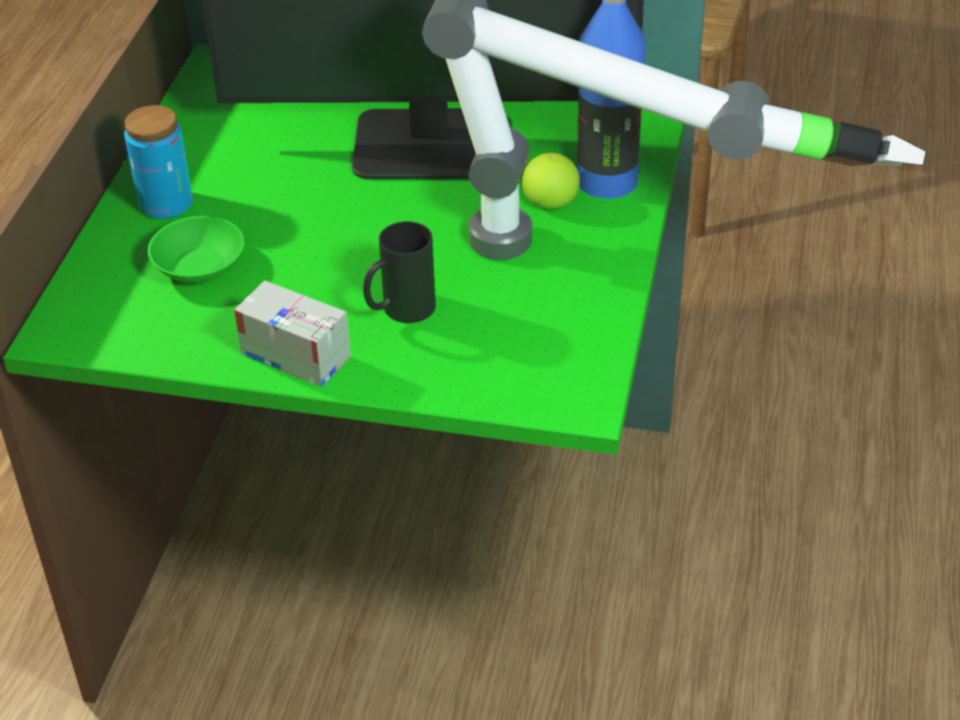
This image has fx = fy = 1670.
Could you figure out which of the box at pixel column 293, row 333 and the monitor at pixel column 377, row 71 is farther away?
the monitor

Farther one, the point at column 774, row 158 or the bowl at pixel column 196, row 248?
the point at column 774, row 158

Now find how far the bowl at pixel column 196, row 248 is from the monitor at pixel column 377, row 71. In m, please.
0.36 metres

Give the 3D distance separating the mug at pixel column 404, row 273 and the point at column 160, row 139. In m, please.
0.41 metres

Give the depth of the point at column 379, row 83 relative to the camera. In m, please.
2.39 metres

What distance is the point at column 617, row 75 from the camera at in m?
2.02 metres

